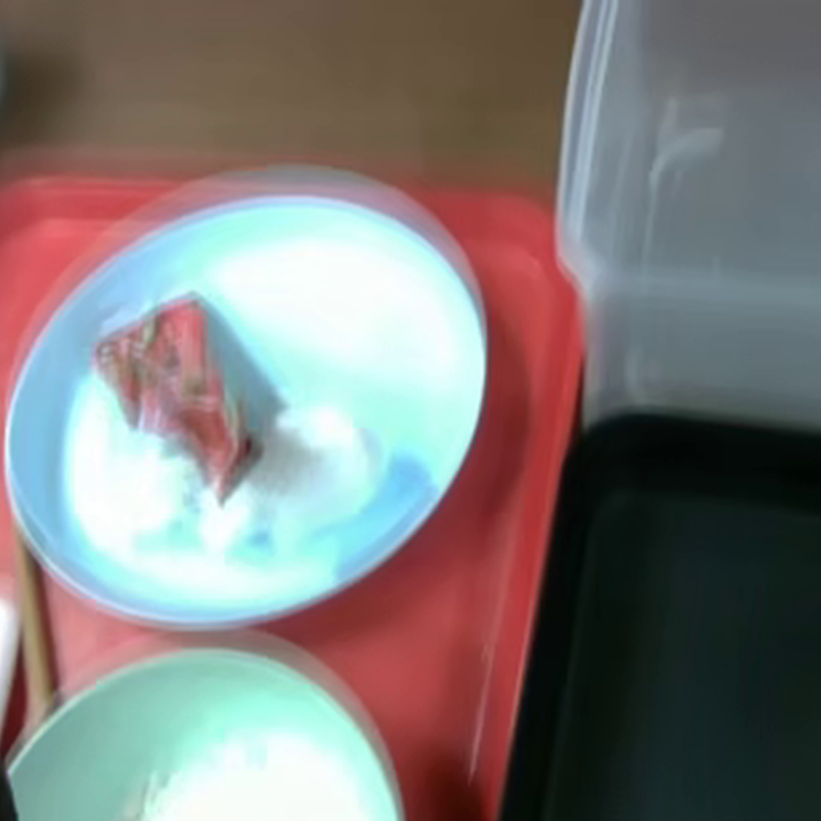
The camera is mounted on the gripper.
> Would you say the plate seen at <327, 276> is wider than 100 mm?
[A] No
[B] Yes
[B]
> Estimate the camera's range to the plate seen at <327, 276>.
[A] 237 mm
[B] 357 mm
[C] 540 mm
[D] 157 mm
[B]
